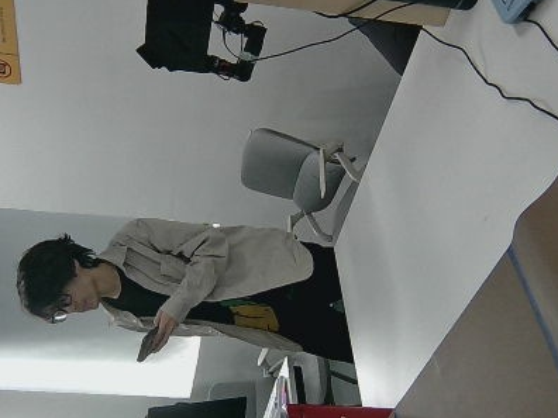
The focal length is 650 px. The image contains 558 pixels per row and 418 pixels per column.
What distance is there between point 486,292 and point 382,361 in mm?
625

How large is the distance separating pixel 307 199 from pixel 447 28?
1553 mm

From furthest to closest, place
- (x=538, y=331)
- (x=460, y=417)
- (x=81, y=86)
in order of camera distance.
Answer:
(x=81, y=86)
(x=460, y=417)
(x=538, y=331)

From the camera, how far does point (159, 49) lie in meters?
1.231

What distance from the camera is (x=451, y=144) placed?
116.8cm

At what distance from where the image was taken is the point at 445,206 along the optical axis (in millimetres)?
1165

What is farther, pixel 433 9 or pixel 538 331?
pixel 433 9

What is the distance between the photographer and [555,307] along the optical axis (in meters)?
0.673

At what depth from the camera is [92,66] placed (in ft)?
8.850

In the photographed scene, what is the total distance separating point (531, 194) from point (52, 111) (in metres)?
2.363

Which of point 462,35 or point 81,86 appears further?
point 81,86

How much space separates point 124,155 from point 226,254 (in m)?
1.185

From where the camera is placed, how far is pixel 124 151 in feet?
9.894

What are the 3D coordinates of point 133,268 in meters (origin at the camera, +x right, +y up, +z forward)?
(-0.468, -0.190, 2.059)

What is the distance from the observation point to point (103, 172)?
309.1cm

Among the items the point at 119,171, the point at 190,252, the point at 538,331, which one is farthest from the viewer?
the point at 119,171

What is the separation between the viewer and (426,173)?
1.262 metres

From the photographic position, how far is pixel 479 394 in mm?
802

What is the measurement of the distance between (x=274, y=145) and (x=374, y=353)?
133.1 cm

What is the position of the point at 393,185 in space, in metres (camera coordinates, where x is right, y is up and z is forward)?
(0.244, 0.050, 1.415)

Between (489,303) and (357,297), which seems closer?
(489,303)

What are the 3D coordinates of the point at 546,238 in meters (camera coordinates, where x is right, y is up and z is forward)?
(0.279, -0.032, 0.700)

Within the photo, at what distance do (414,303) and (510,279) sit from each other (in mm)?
511
